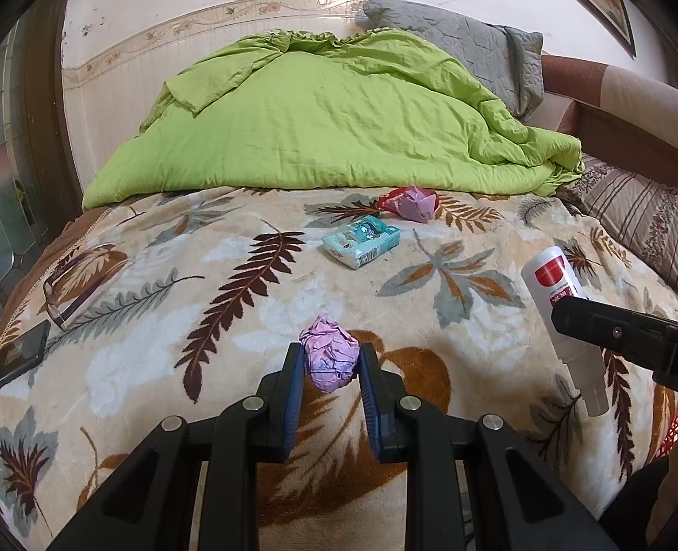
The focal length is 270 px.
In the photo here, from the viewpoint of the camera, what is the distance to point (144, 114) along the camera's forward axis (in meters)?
0.64

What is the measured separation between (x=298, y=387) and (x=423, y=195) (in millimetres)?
315

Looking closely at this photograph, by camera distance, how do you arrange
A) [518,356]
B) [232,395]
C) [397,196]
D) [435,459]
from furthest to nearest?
[397,196], [518,356], [232,395], [435,459]

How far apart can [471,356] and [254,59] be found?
27.25 inches

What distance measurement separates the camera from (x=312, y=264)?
0.28 m

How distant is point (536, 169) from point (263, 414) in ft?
2.42

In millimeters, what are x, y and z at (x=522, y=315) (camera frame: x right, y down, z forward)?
(175, 37, 215)

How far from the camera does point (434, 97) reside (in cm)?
55.1

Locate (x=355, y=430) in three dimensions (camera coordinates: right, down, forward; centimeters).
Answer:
(1.0, 9.0, 14.0)

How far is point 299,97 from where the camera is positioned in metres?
0.48

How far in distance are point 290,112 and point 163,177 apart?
0.923ft

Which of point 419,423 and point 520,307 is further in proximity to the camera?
point 520,307

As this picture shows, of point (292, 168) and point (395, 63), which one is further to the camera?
point (395, 63)

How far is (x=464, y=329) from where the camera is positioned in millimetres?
207

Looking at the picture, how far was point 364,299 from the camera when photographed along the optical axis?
24.0cm

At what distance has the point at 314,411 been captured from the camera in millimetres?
150

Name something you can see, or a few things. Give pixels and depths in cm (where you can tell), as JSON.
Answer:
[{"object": "small teal-and-white packet", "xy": [361, 246], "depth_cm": 27.8}, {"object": "heaped lime-green quilt", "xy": [325, 127], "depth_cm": 49.0}, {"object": "crumpled pink paper ball", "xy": [329, 358], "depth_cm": 10.6}, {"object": "grey quilted pillow", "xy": [467, 52]}, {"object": "dark phone", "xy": [15, 358]}, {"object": "leaf-patterned blanket", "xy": [166, 340], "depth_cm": 18.4}]

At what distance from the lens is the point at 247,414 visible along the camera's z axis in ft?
0.24
